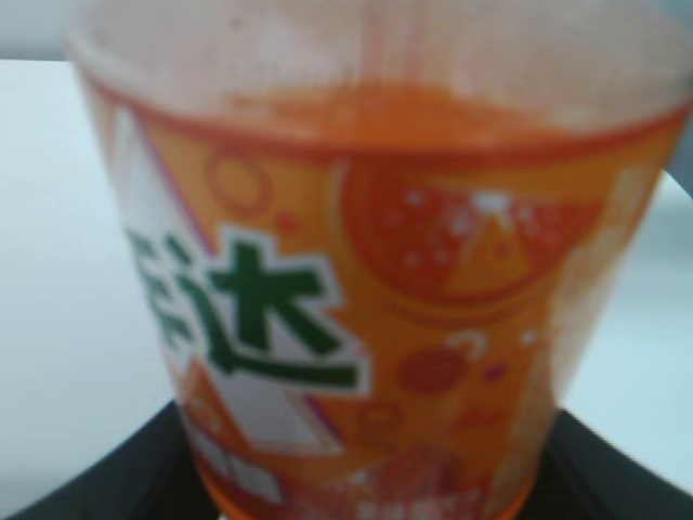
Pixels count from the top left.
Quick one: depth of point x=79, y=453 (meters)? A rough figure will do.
0.17 meters
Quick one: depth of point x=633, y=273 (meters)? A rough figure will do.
0.24 meters
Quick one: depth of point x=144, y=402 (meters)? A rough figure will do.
0.18 meters
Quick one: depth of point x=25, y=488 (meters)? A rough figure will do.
0.16 meters
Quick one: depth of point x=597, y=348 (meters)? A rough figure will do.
0.21 meters
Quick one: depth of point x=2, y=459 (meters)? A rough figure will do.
0.17 meters
